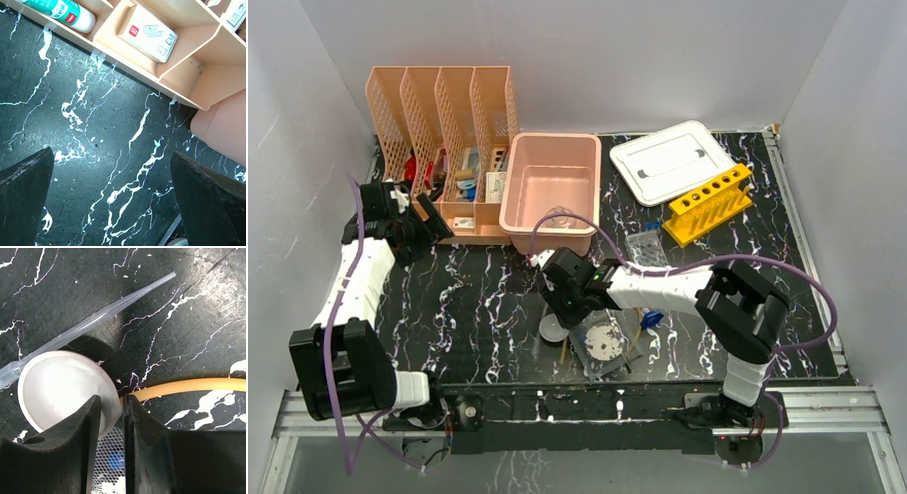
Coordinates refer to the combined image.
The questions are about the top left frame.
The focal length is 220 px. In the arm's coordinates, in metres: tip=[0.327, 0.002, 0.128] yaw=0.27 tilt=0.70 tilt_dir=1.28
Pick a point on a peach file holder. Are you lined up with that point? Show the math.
Peach file holder: at (186, 56)
Spot straight below the gripper: (71, 115)
Gap right in the image ≈ 0.096 m
Gap up in the image ≈ 0.062 m
Image right, in the arm's axes = (cos(yaw), sin(yaw)) = (cos(0.27), sin(0.27)) = (0.964, 0.267)
Image up, in the arm's axes = (-sin(yaw), cos(yaw)) = (-0.267, 0.964)
Move = gap right × image right + gap up × image up = 0.096 × (0.964, 0.267) + 0.062 × (-0.267, 0.964) = (0.076, 0.085) m
Goal = tip + move = (0.327, 0.002) + (0.076, 0.085) = (0.403, 0.087) m
Distance to move = √(0.076² + 0.085²) = 0.114 m
Lined up (within 0.02 m)? 0.114 ≥ 0.02, so no
